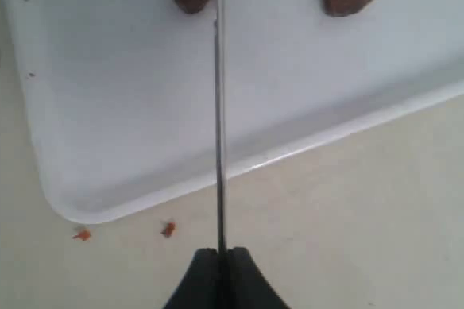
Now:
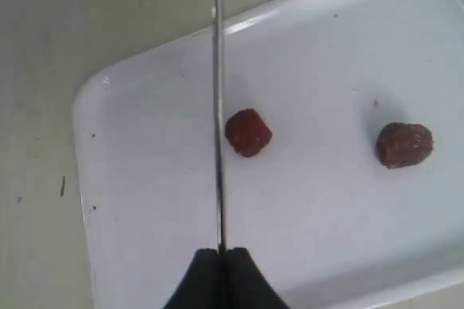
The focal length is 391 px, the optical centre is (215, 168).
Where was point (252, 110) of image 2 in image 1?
out of view
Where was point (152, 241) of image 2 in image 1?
[96, 105]
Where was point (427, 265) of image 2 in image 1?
[362, 109]
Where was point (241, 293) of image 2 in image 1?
on the gripper
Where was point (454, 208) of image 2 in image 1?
[393, 53]
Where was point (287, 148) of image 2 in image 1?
[232, 3]
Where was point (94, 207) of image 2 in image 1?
[32, 75]
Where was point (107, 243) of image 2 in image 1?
[49, 110]
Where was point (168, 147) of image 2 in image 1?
[107, 8]
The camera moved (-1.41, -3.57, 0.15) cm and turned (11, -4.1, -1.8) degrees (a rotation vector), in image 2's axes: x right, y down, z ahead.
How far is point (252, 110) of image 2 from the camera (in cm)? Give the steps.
Same point in image 1: out of view, so can't triangulate
Depth by eye ≈ 22.3 cm
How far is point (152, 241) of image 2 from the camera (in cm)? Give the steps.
Same point in image 1: (96, 105)
Lens distortion: small
With the camera's turn undone = (96, 105) rotated by (-11, 4.1, 1.8) degrees = (128, 178)
Shift in y = 178 − 241 = -63 px
Pixels from centre = 178 − 168 = 10 px
Depth = (focal length × move down − pixels from centre × move ahead) / shift = (391 × (-3.57) − 10 × 0.15) / (-63) = (-1395.87 − 1.5) / (-63) = -1397.37 / (-63) = 22.2 cm
